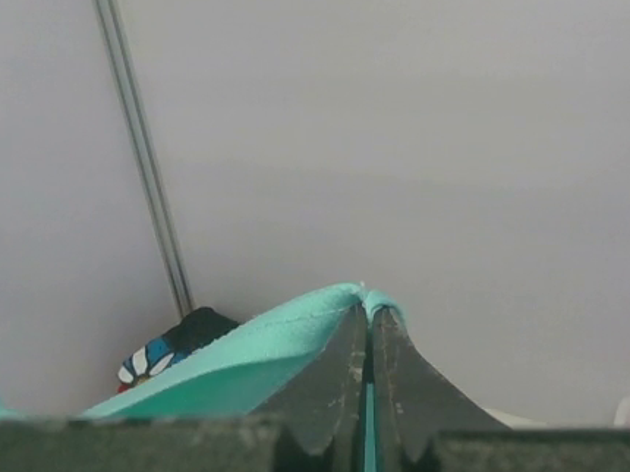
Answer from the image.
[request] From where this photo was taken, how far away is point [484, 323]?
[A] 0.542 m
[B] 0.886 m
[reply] B
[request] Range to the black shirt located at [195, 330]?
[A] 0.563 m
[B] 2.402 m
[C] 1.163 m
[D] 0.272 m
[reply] C
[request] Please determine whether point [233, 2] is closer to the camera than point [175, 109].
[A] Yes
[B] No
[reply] A
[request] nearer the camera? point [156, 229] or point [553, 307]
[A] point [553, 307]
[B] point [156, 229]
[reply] A
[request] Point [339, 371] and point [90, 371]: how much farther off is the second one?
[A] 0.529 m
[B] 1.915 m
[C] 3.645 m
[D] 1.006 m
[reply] D
